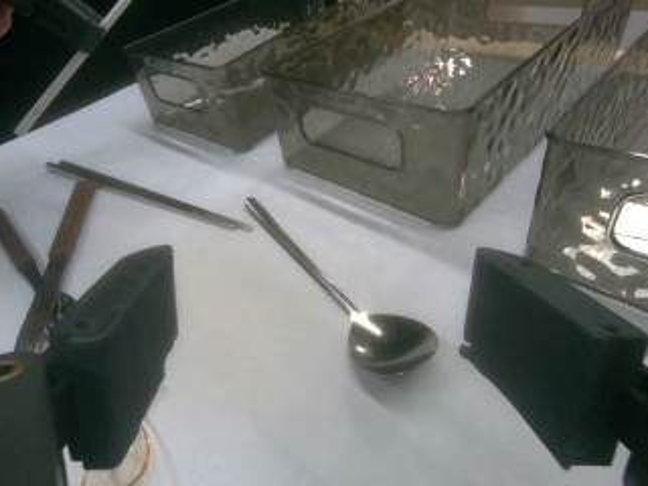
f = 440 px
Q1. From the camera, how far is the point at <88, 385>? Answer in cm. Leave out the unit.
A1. 6.2

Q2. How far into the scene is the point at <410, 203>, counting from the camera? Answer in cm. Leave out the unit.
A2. 28.1

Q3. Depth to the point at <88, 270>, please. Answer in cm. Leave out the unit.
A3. 28.4

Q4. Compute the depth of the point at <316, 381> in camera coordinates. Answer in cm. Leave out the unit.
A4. 20.7

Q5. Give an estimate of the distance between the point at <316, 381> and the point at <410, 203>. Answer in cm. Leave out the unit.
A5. 12.9

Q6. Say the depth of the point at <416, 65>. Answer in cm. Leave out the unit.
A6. 44.3

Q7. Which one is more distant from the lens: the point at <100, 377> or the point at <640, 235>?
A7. point at <640, 235>

